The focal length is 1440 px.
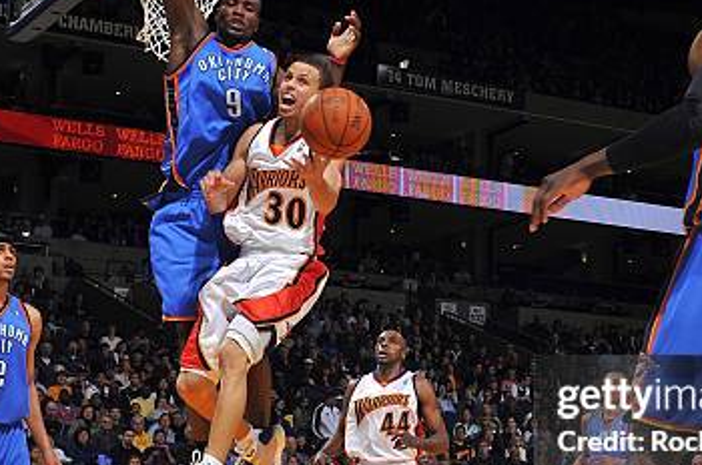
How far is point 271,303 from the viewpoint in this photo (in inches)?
228

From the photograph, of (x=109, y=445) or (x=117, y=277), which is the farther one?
(x=117, y=277)

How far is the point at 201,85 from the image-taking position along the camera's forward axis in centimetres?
605

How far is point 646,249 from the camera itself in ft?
118

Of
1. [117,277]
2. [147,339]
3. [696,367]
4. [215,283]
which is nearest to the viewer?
[696,367]

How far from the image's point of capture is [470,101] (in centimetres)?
2939

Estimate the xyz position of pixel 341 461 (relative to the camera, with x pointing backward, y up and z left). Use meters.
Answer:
(-17.42, -2.79, 0.11)

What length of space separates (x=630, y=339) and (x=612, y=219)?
393 cm

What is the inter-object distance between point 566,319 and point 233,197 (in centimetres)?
2699

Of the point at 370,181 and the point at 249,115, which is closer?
the point at 249,115

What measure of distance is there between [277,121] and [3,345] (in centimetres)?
280

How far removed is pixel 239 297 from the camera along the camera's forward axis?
19.0 ft

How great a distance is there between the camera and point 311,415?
2070cm

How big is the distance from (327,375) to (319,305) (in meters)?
3.59

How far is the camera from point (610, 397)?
16.1ft

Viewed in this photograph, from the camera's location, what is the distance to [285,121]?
5.92 m

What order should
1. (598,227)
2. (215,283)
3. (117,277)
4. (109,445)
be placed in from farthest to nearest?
1. (598,227)
2. (117,277)
3. (109,445)
4. (215,283)

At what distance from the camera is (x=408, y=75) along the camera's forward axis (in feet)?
93.5

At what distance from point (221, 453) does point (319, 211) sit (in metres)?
1.11

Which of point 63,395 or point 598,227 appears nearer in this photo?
point 63,395

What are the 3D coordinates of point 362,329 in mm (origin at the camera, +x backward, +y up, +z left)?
(-25355, -1716, -195)

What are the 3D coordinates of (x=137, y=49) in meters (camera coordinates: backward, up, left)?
(-26.38, 3.32, 3.86)

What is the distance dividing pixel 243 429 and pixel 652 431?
8.44ft
